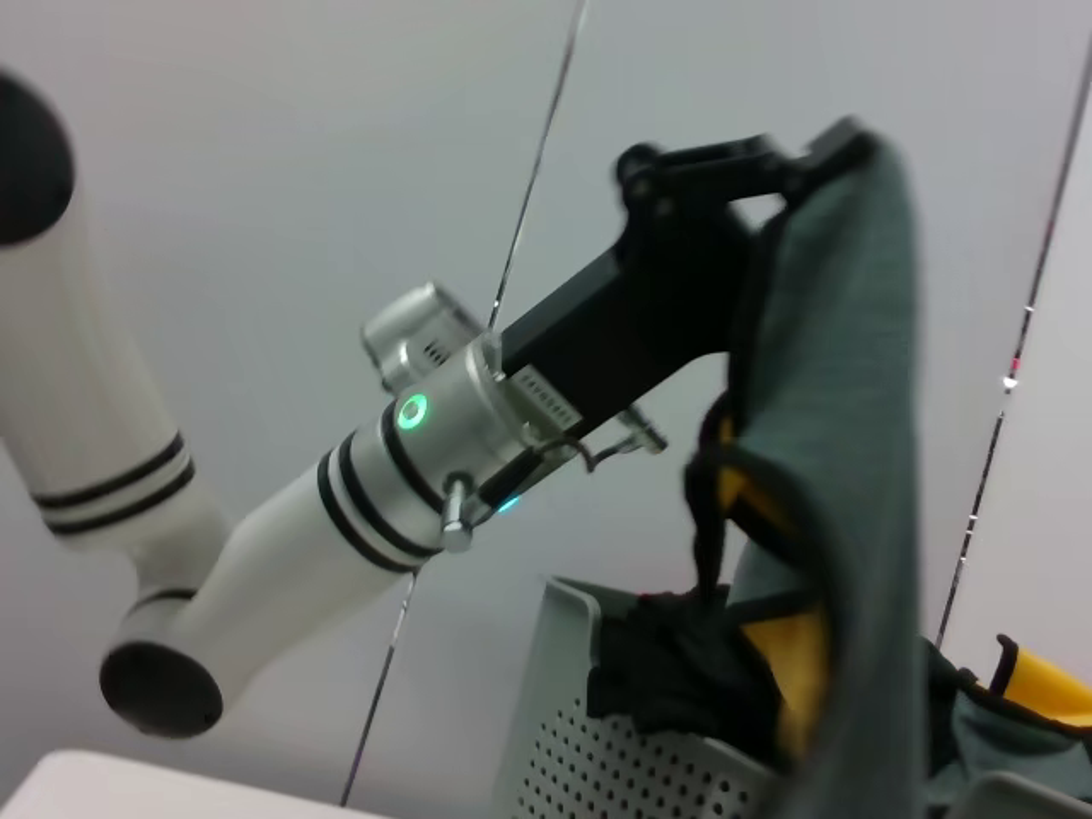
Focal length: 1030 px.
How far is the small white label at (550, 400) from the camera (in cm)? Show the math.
Real size ≈ 2.7 cm
Endpoints: (518, 372), (575, 423)
Size in the image = sqrt((575 - 518)^2 + (423 - 372)^2) = 76 px
Distance from the camera = focal length * real size / size in the image = 1030 * 2.7 / 76 = 36.6 cm
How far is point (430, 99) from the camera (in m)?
0.731
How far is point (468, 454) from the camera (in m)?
0.353
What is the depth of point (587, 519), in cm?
76.0
